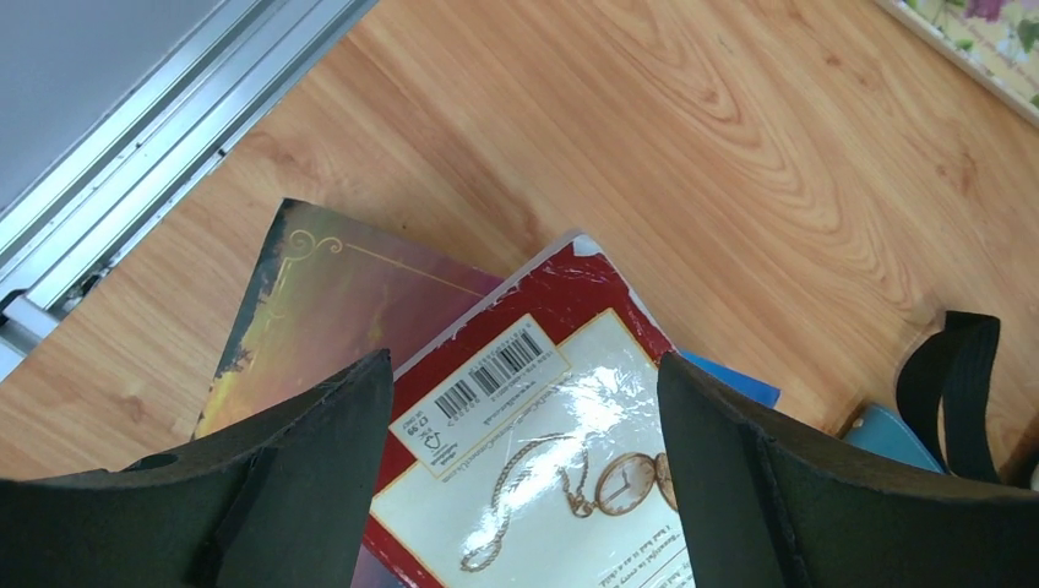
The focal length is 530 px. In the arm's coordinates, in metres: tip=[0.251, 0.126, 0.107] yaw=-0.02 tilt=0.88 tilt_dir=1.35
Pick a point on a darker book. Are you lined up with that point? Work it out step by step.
Darker book: pixel (331, 288)
Going straight down, the gripper lands at: (503, 347)
Offset right in the image ≈ -0.057 m
Offset up in the image ≈ 0.019 m
Image right, in the arm's axes = (cos(yaw), sin(yaw)) = (cos(-0.02), sin(-0.02)) = (1.000, -0.020)
Image up, in the arm's axes = (-sin(yaw), cos(yaw)) = (0.020, 1.000)
Move = offset right * image right + offset up * image up = -0.057 * (1.000, -0.020) + 0.019 * (0.020, 1.000) = (-0.057, 0.020) m
Target = tip + move = (0.251, 0.126) + (-0.057, 0.020) = (0.194, 0.146) m
Length of the move = sqrt((-0.057)^2 + 0.020^2) = 0.060 m
Lined up (within 0.02 m)? 0.060 >= 0.02, so no
